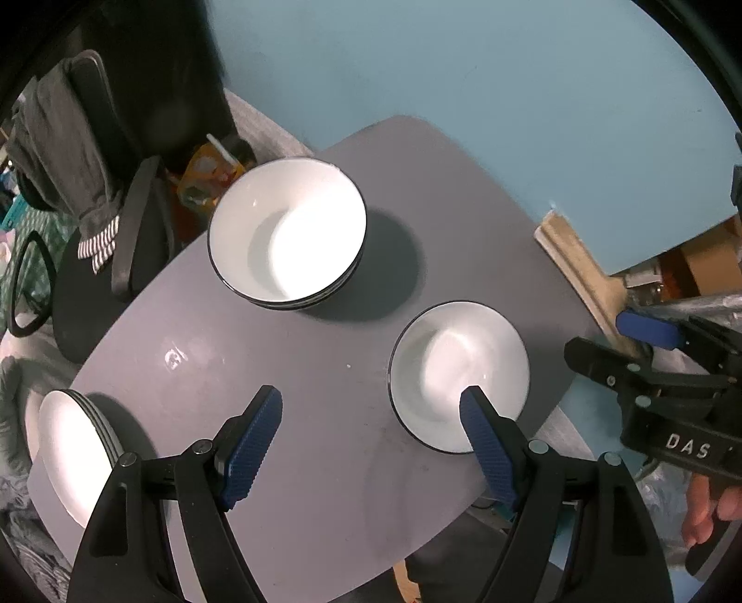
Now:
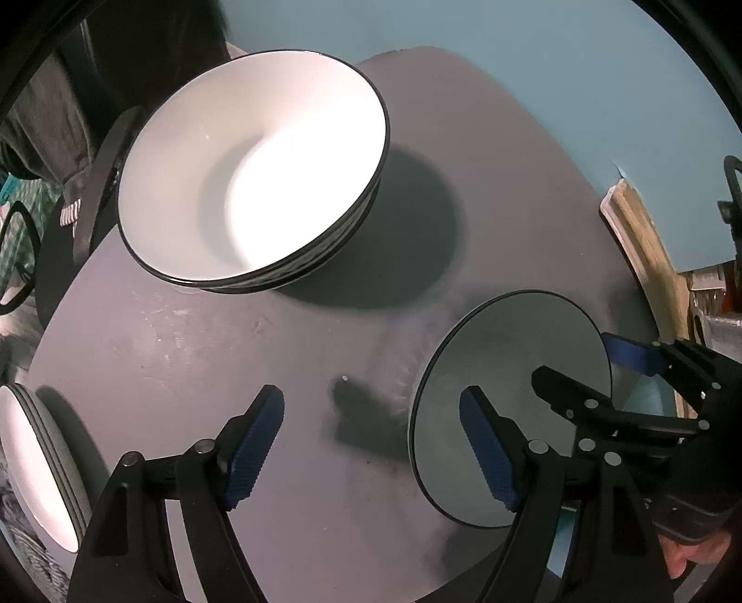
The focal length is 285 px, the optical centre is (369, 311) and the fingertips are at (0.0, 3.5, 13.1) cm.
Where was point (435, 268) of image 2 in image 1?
[404, 293]
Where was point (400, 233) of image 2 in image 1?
[380, 272]
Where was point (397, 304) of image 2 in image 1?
[379, 318]
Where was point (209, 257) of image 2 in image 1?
[261, 290]
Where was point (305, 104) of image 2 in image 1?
[316, 191]
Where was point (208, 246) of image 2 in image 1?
[258, 282]
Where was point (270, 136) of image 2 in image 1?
[293, 209]
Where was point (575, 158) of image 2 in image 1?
[516, 199]
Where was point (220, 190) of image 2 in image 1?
[264, 244]
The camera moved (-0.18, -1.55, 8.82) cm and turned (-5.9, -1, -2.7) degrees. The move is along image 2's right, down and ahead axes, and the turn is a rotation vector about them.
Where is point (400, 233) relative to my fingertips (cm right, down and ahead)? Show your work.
In image 1: (380, 272)
Lens distortion: too large to triangulate
Estimated depth ≈ 16.5 cm
Right of the camera ≈ 1.9 cm
Down from the camera ≈ -4.7 cm
Offset = (right, down, depth) − fingertips = (1.9, -4.7, 16.5) − (0.0, 3.5, 13.1) = (1.9, -8.2, 3.4) cm
Would closing now pinch that exact spot? no
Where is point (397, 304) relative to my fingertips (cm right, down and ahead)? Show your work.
In image 1: (379, 318)
Lens distortion: small
Corrected for the turn = (379, 318) rotated by (5.9, 1, 2.7) degrees = (384, 289)
Parallax in y = 289 − 304 = -15 px
Pixels from centre = 289 − 311 = -22 px
Depth = (focal length × move down − pixels from centre × move ahead) ÷ parallax = (285 × (-1.55) − (-22) × 8.82) ÷ (-15) = (-441.75 − (-194.04)) ÷ (-15) = -247.71 ÷ (-15) = 16.5 cm
Right of the camera = (x − centre x) × depth ÷ focal length = (397 − 369) × 16.5 ÷ 285 = 1.6 cm
Down from the camera = (y − centre y) × depth ÷ focal length = (304 − 311) × 16.5 ÷ 285 = -0.4 cm
Offset = (right, down, depth) − fingertips = (1.6, -0.4, 16.5) − (0.0, 3.5, 13.1) = (1.6, -3.9, 3.4) cm
Would closing now pinch that exact spot? no
